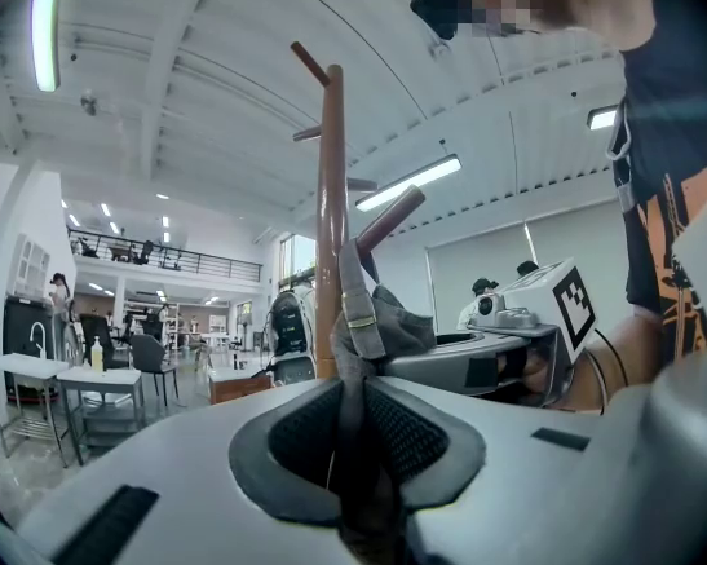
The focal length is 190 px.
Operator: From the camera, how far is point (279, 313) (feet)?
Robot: 4 feet.
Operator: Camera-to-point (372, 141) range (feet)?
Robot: Maybe 5 feet.
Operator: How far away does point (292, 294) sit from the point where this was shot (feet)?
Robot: Roughly 4 feet from the viewpoint.
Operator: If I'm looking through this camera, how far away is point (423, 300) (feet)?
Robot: That's 12 feet.
